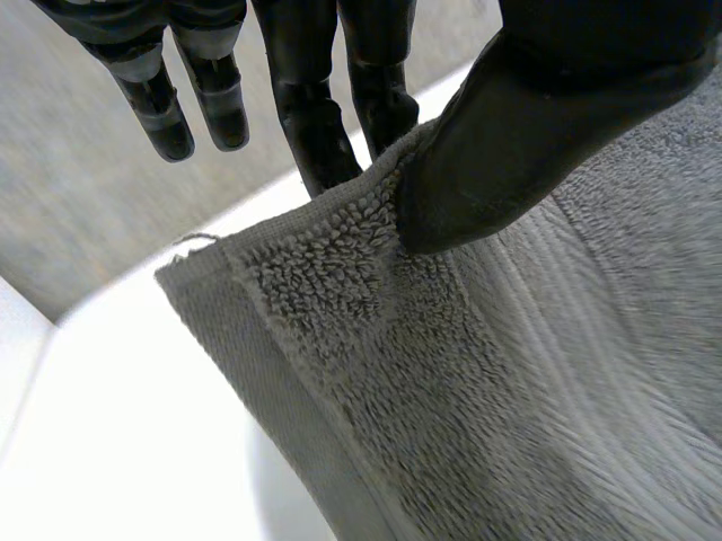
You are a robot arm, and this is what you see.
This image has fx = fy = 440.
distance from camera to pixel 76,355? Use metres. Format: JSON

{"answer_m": 0.474}

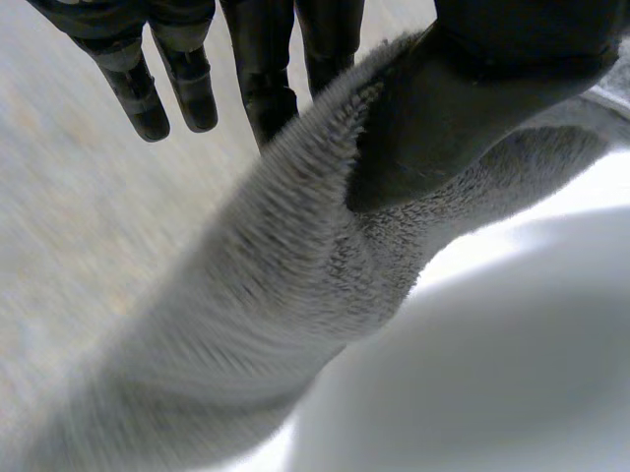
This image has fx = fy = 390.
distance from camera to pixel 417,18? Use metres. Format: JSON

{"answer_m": 0.770}

